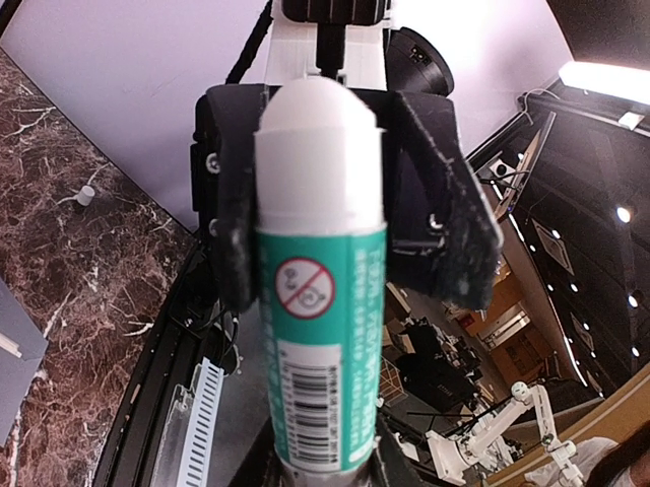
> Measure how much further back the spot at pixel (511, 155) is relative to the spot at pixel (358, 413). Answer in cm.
62.3 cm
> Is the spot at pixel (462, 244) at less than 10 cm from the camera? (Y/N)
Y
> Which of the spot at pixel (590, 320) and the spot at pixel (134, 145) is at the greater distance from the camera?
the spot at pixel (590, 320)
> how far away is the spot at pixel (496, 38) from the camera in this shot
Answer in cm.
57.6 cm
